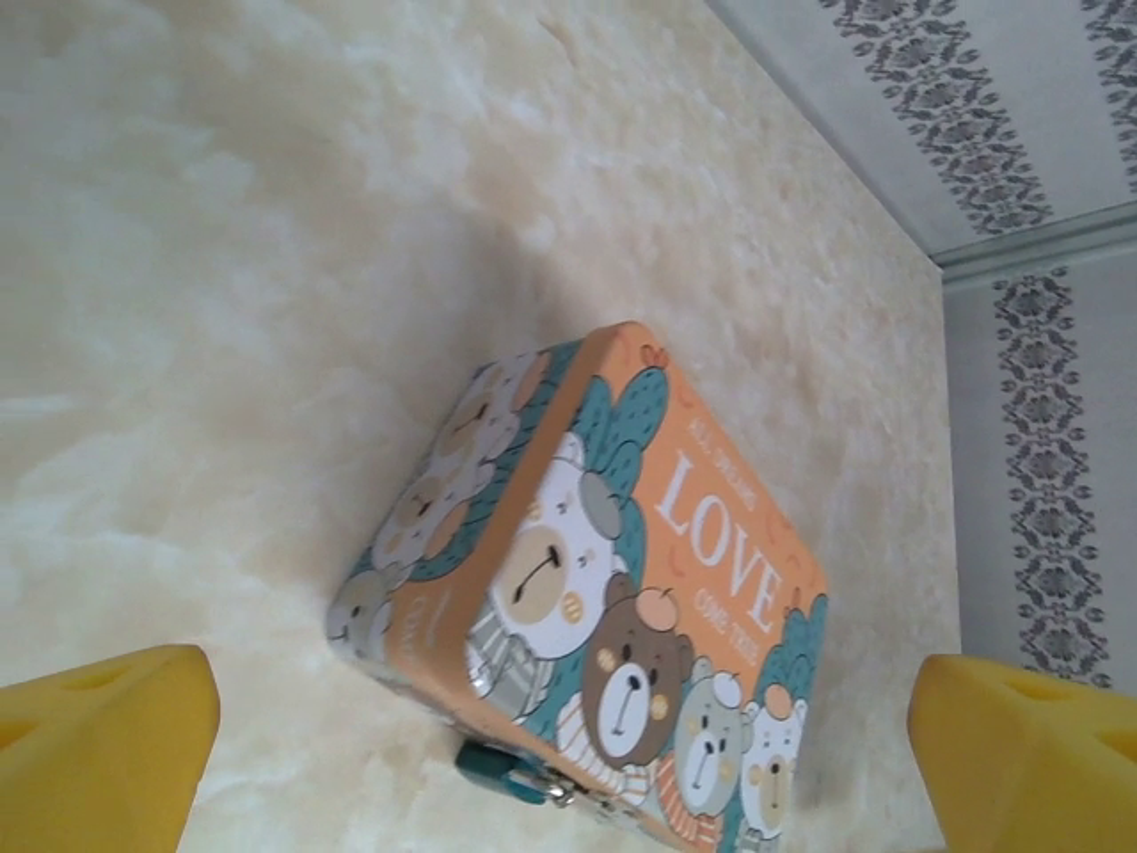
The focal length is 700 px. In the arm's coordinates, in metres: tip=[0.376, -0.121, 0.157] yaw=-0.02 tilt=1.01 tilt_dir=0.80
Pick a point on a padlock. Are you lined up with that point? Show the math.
Padlock: at (503, 775)
Where the gripper would land if lowered straight down: (174, 631)
Gap right in the image ≈ 0.100 m
Gap up in the image ≈ -0.049 m
Image right, in the arm's axes = (cos(yaw), sin(yaw)) = (cos(-0.02), sin(-0.02)) = (1.000, -0.020)
Image up, in the arm's axes = (-sin(yaw), cos(yaw)) = (0.020, 1.000)
Move = gap right × image right + gap up × image up = 0.100 × (1.000, -0.020) + (-0.049) × (0.020, 1.000) = (0.099, -0.051) m
New position = tip + move = (0.376, -0.121) + (0.099, -0.051) = (0.475, -0.172) m
Length of the move = √(0.099² + (-0.051)²) = 0.111 m
Lined up (within 0.02 m)? 0.111 ≥ 0.02, so no
